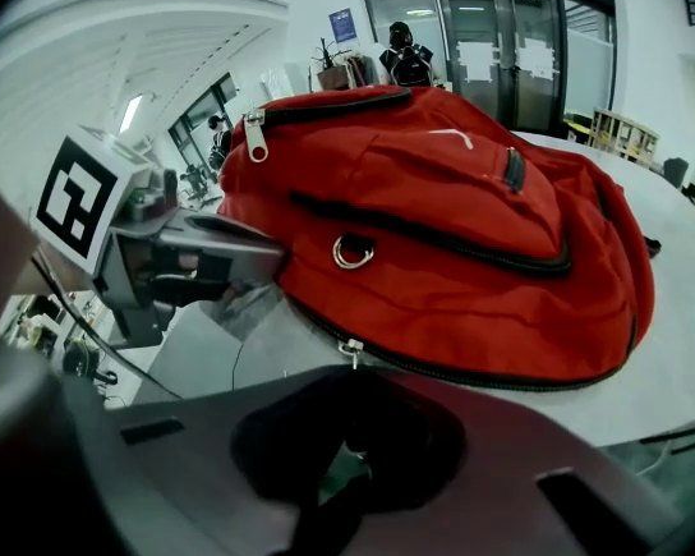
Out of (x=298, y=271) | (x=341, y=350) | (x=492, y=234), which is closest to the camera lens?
(x=492, y=234)

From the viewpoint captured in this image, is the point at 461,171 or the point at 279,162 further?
the point at 279,162

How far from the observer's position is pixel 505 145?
0.511ft

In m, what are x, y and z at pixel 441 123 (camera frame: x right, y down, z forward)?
(0.103, -0.172, 0.165)

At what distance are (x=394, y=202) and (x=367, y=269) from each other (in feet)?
0.165

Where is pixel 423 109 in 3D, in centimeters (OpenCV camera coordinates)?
(8.3, -18.8, 16.3)

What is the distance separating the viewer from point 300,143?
0.123 meters

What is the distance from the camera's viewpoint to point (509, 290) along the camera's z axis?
9.6cm

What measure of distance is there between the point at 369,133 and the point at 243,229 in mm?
133

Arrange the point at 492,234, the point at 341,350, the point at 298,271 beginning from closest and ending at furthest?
1. the point at 492,234
2. the point at 341,350
3. the point at 298,271

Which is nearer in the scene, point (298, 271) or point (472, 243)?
point (472, 243)

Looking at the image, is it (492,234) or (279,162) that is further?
(279,162)

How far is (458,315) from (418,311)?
2.4 centimetres

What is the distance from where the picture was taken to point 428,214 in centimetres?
10.9

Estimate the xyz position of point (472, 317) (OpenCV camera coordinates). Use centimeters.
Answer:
(7.0, 2.3, 9.6)

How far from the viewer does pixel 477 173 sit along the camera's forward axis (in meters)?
0.099

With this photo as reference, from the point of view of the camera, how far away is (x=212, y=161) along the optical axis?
2.210 metres

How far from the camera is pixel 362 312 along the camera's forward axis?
0.128m

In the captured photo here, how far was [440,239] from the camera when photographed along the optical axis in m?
0.115

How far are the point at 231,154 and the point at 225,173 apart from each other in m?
0.034

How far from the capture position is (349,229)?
14.9 centimetres

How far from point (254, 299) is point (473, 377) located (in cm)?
18.5
